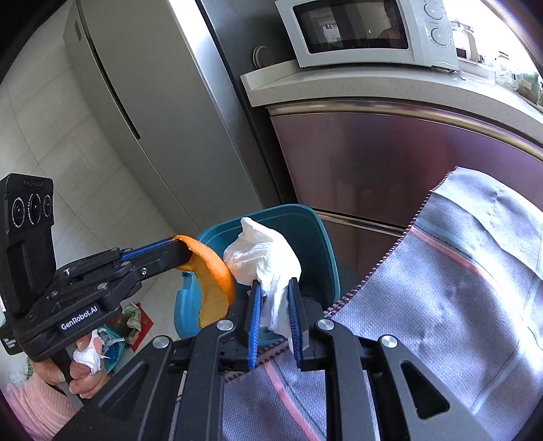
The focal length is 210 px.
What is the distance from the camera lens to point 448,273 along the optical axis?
10.8 cm

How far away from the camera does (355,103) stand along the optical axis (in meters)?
0.318

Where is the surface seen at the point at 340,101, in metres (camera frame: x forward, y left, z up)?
(0.334, -0.135, 0.263)

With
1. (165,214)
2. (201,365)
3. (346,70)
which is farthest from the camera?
(165,214)

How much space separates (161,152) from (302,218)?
23.64 inches

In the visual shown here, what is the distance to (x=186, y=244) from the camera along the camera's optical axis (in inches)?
5.90

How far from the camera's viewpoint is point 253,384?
0.345ft

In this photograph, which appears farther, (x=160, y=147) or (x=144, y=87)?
(x=160, y=147)

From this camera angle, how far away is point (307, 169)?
53.0 cm

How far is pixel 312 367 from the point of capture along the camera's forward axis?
6.6 cm

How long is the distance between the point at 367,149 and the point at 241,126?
0.982 ft

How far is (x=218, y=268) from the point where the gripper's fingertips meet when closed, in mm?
44

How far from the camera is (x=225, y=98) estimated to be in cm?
39.5

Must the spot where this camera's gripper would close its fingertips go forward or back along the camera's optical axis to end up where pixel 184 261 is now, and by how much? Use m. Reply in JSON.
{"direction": "forward", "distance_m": 0.025}

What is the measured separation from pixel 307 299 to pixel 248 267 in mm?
46

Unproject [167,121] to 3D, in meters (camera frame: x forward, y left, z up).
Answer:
(0.482, 0.305, 0.328)

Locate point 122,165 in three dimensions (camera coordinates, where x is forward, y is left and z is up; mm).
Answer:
(914, 862, 402)

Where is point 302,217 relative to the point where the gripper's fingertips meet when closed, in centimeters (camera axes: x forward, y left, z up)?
(17.0, -4.2, 6.2)

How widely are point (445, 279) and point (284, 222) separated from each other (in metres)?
0.248

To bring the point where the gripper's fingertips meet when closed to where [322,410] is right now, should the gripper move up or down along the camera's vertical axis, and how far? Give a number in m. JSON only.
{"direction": "down", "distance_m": 0.066}

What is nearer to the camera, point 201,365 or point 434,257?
point 201,365

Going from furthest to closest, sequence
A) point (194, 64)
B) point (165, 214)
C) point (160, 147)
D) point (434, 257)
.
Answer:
point (165, 214) > point (160, 147) > point (194, 64) > point (434, 257)

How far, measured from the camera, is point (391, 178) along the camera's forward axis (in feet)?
1.308

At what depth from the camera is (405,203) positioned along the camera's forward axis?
41.8 cm

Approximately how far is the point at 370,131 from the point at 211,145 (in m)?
0.386

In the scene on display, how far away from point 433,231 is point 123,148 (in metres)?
1.114

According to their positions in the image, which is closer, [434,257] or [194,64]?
[434,257]
